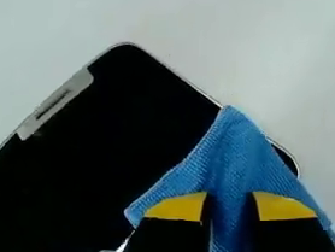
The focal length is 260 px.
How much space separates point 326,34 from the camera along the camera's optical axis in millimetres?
191

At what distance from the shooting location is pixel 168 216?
9.5cm

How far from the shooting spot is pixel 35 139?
6.26 inches

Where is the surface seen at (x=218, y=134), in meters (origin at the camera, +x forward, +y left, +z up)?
(0.133, -0.027, -0.005)

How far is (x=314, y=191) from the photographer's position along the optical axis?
0.139 metres

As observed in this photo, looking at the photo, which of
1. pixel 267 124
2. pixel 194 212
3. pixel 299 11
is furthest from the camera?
pixel 299 11

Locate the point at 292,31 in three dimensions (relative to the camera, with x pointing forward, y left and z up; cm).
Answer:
(19.4, -10.9, 8.3)

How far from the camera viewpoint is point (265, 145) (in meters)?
0.132

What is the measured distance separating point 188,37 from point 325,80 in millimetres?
117

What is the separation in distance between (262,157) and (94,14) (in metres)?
0.187

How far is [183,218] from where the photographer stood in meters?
0.093

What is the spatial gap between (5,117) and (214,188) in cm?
16.3

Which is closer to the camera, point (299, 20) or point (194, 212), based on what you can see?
point (194, 212)

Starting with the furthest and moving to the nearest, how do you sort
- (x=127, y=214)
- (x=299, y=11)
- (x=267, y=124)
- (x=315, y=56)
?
(x=299, y=11) → (x=315, y=56) → (x=267, y=124) → (x=127, y=214)

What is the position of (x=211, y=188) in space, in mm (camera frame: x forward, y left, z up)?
(120, -20, -31)

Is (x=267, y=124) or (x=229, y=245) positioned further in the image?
(x=267, y=124)

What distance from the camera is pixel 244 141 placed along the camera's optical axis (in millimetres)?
130

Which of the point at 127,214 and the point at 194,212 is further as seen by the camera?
the point at 127,214

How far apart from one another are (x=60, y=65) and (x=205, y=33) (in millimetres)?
122

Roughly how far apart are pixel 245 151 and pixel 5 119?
0.175m

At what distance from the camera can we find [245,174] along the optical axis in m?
0.121

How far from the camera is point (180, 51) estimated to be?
18.9 cm

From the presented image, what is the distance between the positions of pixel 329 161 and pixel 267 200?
8.1 cm
